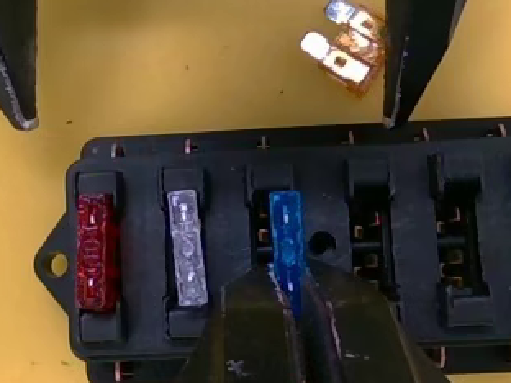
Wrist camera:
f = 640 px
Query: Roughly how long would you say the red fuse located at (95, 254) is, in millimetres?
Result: 19 millimetres.
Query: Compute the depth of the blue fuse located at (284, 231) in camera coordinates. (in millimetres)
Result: 102 millimetres.
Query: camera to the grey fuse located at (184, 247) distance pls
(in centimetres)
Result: 10.7 centimetres.
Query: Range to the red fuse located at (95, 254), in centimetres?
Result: 10.6 centimetres.
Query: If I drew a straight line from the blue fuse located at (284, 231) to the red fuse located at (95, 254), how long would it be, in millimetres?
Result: 32 millimetres.
